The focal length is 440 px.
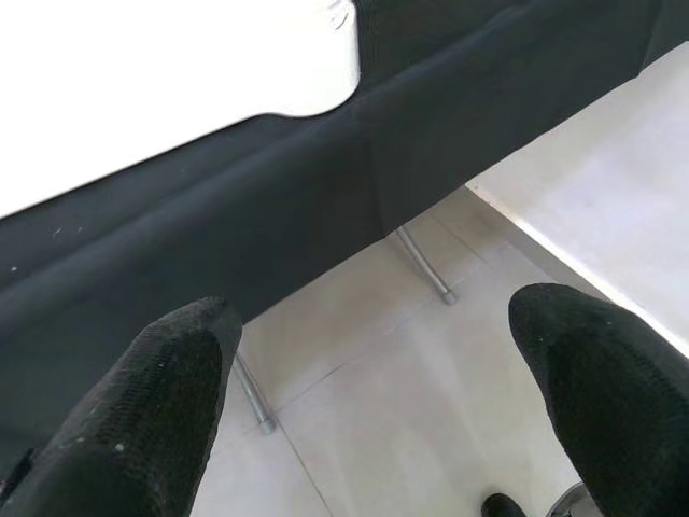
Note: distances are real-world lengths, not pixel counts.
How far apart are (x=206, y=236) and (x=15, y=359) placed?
0.371 ft

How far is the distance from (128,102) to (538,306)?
19.8 cm

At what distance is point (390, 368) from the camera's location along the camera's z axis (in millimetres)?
868

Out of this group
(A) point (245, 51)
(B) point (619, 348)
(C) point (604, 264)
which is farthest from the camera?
(C) point (604, 264)

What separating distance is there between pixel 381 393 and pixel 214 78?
0.74 m

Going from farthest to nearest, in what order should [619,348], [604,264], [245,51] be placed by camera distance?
[604,264] → [245,51] → [619,348]

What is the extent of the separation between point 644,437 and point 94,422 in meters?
0.08

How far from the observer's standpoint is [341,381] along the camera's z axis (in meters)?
0.87

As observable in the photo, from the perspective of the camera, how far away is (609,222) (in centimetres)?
72.5

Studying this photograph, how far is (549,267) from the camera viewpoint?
2.901 ft

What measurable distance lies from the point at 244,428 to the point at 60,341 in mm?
685

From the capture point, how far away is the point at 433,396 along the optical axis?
83.6 centimetres

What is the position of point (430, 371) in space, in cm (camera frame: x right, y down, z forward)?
(15.8, 22.2, 85.7)

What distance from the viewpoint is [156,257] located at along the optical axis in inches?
8.80

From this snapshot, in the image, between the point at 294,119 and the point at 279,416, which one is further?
the point at 279,416

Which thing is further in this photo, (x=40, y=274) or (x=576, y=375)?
(x=40, y=274)

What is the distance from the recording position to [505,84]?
0.896 feet

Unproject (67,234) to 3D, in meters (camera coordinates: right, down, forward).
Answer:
(-0.138, -0.012, 0.212)

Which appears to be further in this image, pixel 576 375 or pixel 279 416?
pixel 279 416

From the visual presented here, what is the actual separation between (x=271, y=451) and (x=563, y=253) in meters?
0.68

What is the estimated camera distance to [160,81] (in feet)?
0.65

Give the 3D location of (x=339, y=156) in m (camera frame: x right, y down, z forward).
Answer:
(-0.005, -0.057, 0.244)

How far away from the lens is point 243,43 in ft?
0.64
